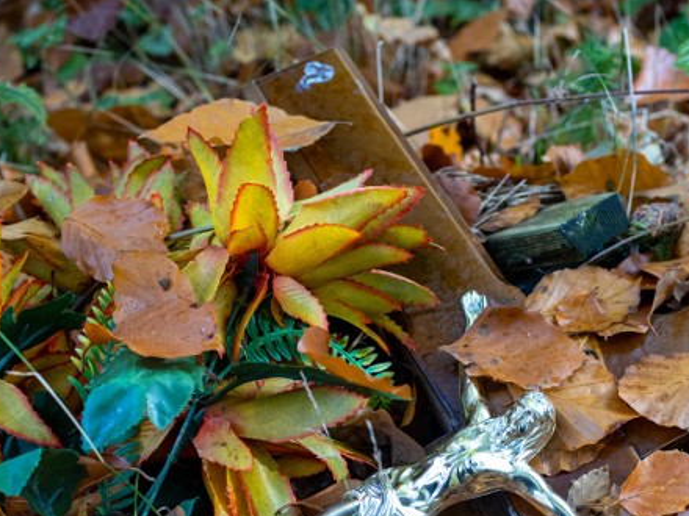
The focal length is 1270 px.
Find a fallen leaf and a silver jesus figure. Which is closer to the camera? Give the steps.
Fallen leaf: at (230, 119), depth ≈ 60.5 cm
Silver jesus figure: at (442, 488), depth ≈ 52.6 cm
Compare the depths: 52.6 < 60.5
Closer to the camera: silver jesus figure
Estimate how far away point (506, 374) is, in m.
0.557
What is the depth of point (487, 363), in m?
0.558
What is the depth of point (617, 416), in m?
0.559
